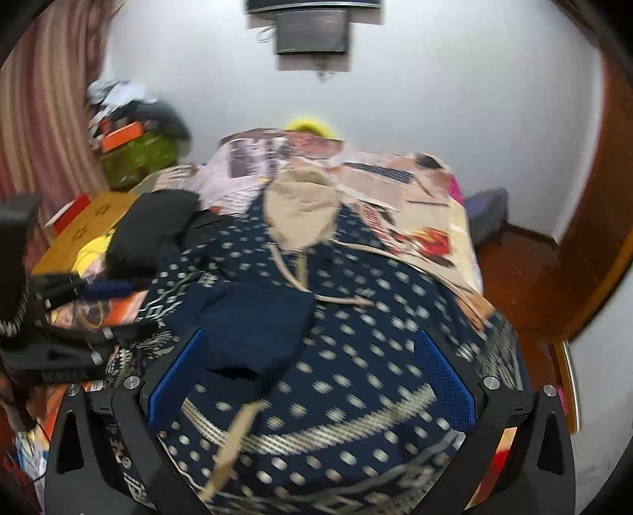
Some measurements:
Which object lies further away from the lens, point (409, 140) or point (309, 365)?
A. point (309, 365)
B. point (409, 140)
B
What's the range from the camera to point (102, 239)?
A. 0.686m
B. 0.437m
B
Compute the depth of point (255, 298) in camera coordinates.
A. 0.307m
B. 0.487m
C. 0.193m
D. 0.122m
A
How far from the camera would you say point (338, 170) is?
A. 1.336m
B. 0.645m
C. 0.311m
B
